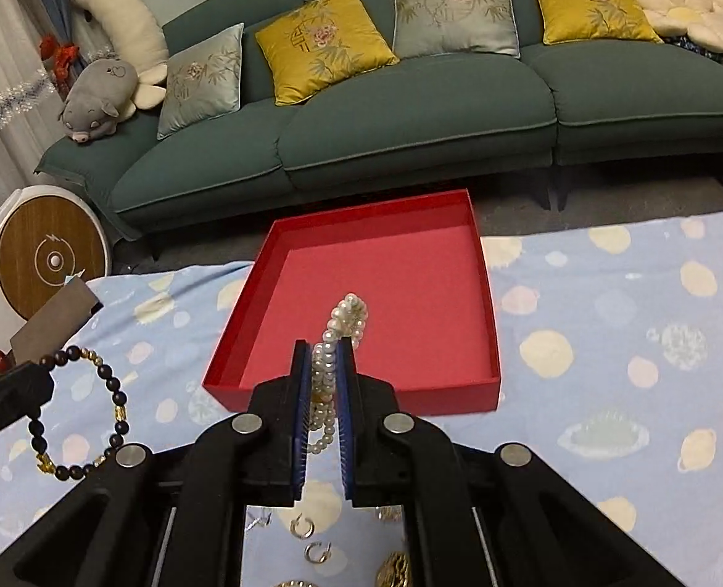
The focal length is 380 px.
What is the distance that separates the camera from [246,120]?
1053 mm

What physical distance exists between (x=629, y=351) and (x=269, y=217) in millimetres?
1304

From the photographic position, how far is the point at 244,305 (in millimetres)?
377

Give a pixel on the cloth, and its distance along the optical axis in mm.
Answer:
(630, 344), 266 mm

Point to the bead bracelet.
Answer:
(81, 412)

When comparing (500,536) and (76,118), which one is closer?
(500,536)

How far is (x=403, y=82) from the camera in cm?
89.9

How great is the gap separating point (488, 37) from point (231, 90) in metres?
0.895

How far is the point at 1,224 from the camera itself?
0.744 meters

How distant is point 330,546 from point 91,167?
1.406m

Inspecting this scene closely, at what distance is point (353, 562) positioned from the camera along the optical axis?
0.217 m

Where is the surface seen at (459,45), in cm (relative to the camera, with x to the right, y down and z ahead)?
(32.5, -74.7, 95.9)

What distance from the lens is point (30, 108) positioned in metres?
1.012

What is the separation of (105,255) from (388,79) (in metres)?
1.146

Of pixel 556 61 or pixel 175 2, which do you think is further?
pixel 175 2

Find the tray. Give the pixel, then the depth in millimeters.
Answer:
[488, 307], 297 millimeters

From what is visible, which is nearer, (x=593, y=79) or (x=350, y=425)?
(x=350, y=425)

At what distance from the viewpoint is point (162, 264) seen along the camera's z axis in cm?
137.5

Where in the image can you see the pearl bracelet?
(332, 362)

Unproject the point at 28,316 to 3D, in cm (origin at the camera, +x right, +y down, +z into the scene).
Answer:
(-102.2, 10.8, 84.1)

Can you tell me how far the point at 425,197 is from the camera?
41.4cm
